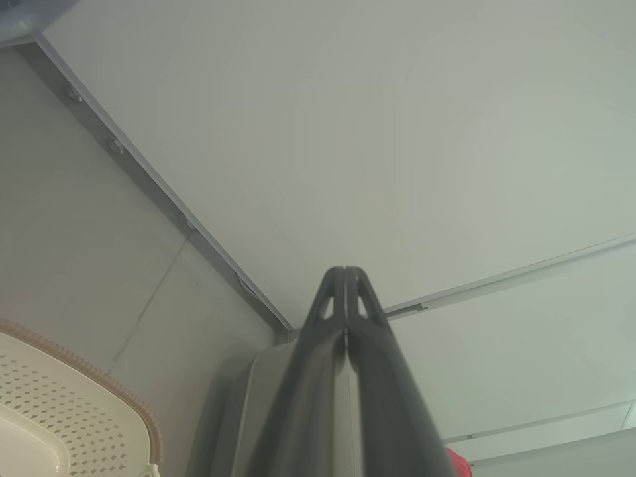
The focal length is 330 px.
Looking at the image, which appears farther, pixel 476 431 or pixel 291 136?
pixel 476 431

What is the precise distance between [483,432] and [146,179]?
1.499m

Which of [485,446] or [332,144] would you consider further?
[485,446]

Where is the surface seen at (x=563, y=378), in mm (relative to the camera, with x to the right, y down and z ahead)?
(869, 501, 1069)

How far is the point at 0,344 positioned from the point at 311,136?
0.503 meters

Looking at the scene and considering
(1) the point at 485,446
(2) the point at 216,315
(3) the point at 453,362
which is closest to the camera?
(2) the point at 216,315

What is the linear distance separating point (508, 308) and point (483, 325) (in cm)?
9.4

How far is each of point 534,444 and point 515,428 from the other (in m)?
0.097

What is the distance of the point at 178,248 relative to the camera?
73.6cm

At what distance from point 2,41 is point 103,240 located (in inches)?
12.52

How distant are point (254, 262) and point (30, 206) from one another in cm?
45.4

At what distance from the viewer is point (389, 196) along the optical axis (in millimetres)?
694

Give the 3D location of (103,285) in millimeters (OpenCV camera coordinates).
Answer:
(-350, 76, 559)

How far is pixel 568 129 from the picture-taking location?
555 mm

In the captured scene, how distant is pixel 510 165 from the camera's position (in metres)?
0.619

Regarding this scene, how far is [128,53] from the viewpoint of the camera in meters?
0.531

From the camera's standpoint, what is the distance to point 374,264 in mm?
840

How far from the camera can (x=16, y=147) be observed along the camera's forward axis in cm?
49.7

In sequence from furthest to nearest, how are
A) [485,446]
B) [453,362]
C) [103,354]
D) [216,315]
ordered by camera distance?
1. [485,446]
2. [453,362]
3. [216,315]
4. [103,354]

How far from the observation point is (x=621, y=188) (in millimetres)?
626

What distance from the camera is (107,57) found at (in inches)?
21.13

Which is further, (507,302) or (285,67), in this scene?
(507,302)

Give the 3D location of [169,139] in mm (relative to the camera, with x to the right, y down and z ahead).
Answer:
(-278, -187, 631)
